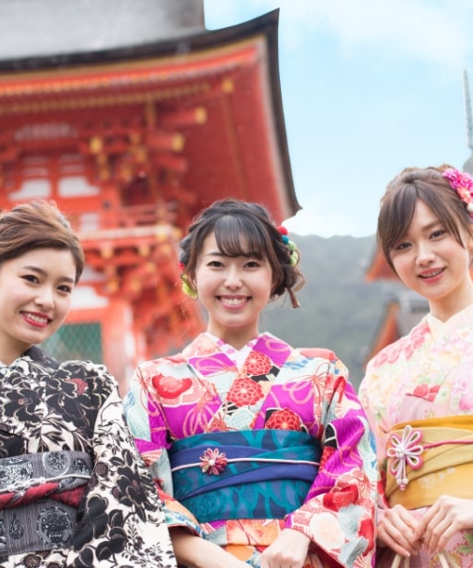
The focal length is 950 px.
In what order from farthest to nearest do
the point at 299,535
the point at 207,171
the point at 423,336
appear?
the point at 207,171 → the point at 423,336 → the point at 299,535

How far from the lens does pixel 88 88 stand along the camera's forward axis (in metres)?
8.87

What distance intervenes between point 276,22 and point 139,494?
23.4ft

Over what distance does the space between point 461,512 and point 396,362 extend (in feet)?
1.76

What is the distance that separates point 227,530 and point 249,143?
8.55 metres

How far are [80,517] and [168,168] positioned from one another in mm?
8181

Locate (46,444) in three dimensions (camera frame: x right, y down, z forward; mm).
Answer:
(-421, 355, 2071)

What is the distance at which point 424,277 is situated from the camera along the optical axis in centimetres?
262

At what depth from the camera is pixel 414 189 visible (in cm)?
263

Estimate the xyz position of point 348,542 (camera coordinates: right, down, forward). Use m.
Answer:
(0.26, 0.59, 2.15)

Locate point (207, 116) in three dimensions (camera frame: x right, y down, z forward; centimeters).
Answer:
(-29, -170, 968)

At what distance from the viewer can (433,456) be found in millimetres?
2401

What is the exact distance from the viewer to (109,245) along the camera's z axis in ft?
30.3

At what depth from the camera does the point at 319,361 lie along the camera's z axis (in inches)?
93.3

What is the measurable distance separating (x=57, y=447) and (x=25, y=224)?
55cm

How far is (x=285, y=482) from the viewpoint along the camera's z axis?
7.19 feet

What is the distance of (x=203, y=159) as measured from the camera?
10708 mm

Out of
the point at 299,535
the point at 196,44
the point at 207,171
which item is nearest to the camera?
the point at 299,535

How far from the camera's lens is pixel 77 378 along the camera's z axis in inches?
88.3

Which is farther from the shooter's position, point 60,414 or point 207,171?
point 207,171

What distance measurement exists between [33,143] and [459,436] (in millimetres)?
7837

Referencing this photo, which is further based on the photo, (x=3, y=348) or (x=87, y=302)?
(x=87, y=302)
